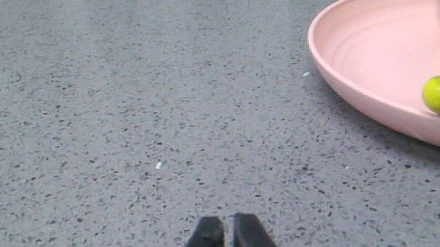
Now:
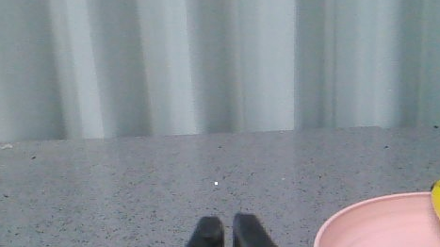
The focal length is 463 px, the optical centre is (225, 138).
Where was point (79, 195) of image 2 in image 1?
[46, 3]
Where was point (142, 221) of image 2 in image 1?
[118, 25]
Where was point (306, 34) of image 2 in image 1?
out of view
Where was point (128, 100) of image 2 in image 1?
out of view
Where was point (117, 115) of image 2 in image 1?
out of view
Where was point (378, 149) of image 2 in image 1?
out of view
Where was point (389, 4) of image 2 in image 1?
out of view
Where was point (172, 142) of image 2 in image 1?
out of view
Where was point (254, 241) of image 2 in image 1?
on the gripper
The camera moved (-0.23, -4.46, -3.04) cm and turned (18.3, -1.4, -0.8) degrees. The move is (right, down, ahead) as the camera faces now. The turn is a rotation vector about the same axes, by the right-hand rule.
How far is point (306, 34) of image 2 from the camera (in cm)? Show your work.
In image 1: out of view, so can't triangulate
Estimated depth: about 67.8 cm
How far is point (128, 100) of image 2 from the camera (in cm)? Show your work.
In image 1: out of view, so can't triangulate
Estimated depth: about 72.7 cm
